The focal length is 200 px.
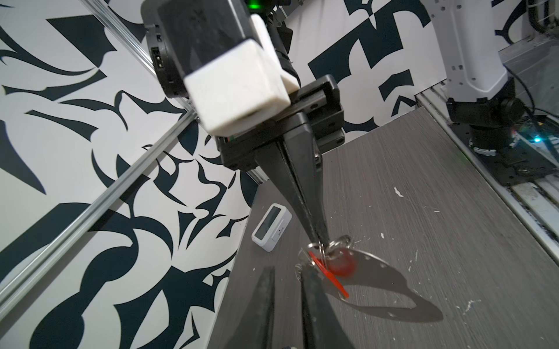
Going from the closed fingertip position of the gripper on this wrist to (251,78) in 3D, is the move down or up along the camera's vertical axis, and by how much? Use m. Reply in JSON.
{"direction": "up", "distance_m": 0.079}

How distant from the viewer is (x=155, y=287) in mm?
510

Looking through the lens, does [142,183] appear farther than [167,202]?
No

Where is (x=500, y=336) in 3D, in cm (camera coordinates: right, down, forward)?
(27.8, 20.8, 25.4)

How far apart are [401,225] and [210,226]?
59.7cm

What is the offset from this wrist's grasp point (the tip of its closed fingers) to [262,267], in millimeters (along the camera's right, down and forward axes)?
(-73, 231, 491)

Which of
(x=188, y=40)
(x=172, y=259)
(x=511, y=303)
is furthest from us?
(x=172, y=259)

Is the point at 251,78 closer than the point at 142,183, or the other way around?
the point at 251,78

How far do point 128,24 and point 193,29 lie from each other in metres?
0.865

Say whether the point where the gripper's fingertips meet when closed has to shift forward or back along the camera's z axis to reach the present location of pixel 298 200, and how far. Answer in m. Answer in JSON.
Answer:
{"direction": "forward", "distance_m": 0.042}

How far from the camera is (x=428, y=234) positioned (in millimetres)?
379

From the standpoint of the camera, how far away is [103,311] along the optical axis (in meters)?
0.422

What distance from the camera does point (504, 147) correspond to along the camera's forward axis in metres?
0.382

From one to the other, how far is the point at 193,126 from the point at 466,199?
861 mm

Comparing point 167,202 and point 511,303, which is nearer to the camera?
point 511,303

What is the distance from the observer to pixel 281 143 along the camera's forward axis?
0.461 ft

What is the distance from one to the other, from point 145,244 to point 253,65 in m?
0.632

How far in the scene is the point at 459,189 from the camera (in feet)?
1.304

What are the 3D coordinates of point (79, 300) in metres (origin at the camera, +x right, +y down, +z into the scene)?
(-0.425, 0.256, 0.401)

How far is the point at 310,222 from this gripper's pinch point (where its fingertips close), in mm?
48

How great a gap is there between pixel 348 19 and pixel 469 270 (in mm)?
623

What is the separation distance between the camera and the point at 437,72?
0.624 m

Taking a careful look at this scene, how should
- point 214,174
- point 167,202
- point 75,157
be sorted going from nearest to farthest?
point 75,157, point 167,202, point 214,174

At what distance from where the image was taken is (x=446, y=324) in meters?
0.289

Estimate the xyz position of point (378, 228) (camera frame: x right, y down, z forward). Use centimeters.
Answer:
(20.9, 13.3, 44.8)

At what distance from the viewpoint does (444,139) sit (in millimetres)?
494

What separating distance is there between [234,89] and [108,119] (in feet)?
2.268
